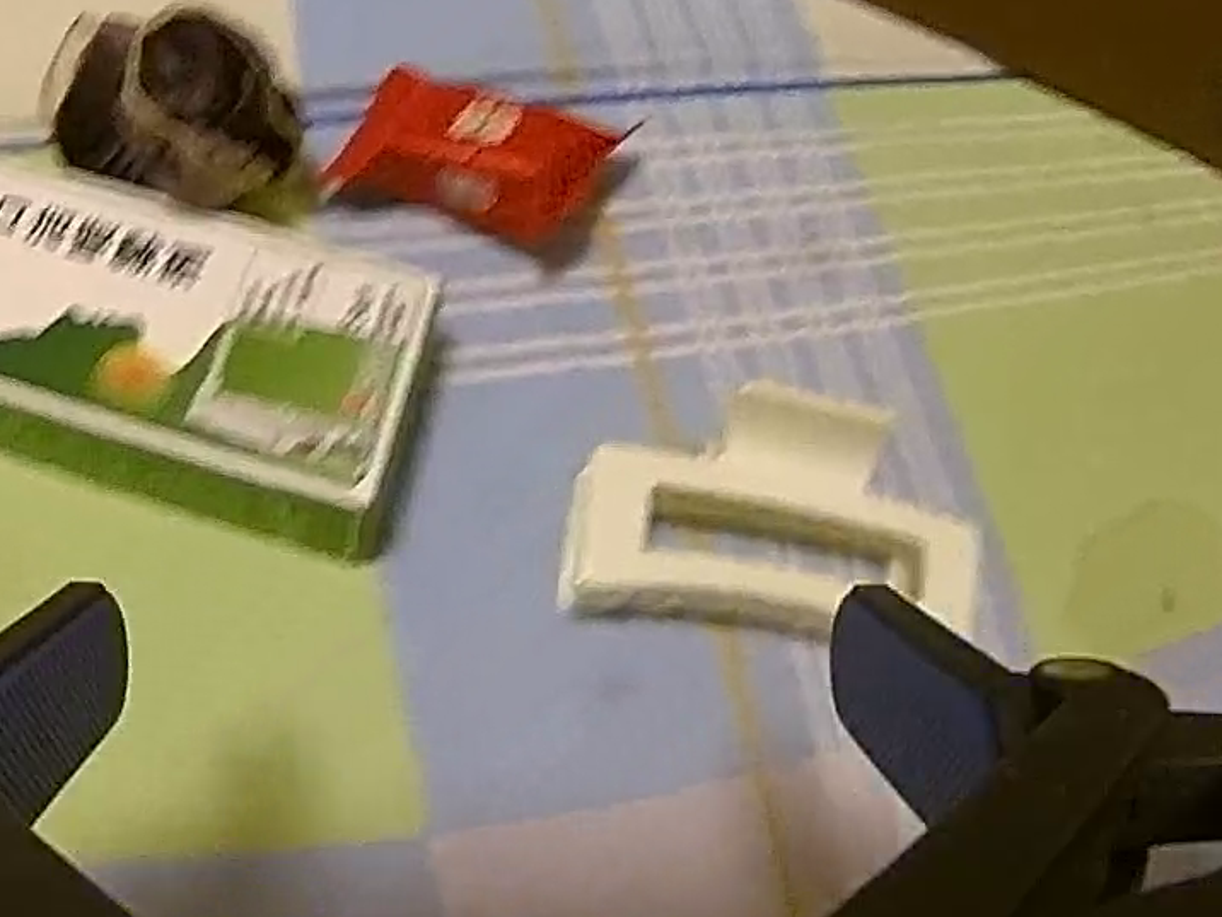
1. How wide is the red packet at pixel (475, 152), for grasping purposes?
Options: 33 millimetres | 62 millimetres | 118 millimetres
33 millimetres
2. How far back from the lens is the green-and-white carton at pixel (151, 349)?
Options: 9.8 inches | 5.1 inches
9.8 inches
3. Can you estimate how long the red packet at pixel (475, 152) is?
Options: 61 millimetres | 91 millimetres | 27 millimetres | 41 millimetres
61 millimetres
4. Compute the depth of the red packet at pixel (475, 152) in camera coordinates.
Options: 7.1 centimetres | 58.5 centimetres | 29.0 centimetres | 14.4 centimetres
29.0 centimetres
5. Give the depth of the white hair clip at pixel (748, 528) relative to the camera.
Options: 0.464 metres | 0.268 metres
0.268 metres
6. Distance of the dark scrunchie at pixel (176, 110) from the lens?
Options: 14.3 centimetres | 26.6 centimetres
26.6 centimetres
